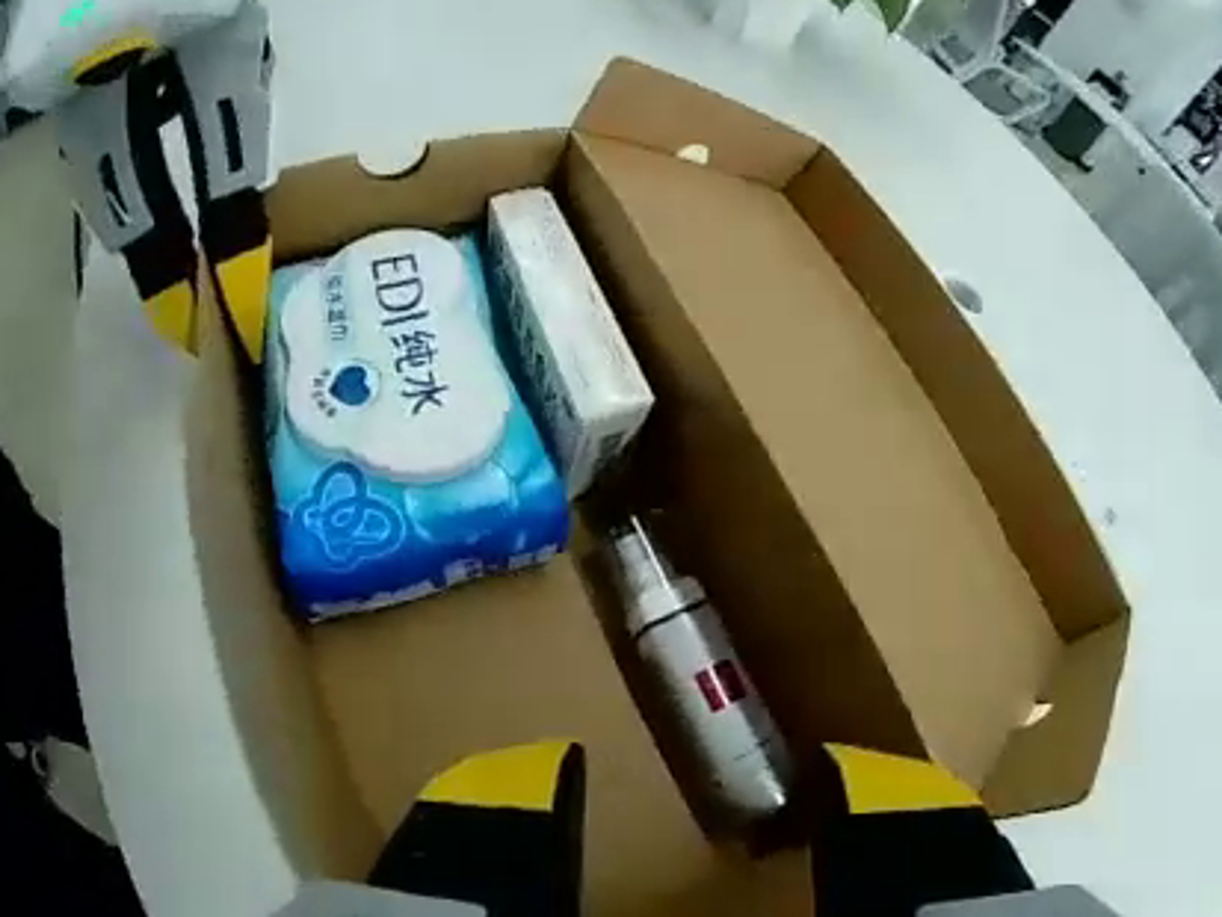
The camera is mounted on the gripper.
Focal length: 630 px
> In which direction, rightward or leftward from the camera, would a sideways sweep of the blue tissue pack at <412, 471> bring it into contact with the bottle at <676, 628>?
rightward
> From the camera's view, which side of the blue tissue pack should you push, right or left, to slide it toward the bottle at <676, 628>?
left
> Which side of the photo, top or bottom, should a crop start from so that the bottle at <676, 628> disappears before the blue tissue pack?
bottom
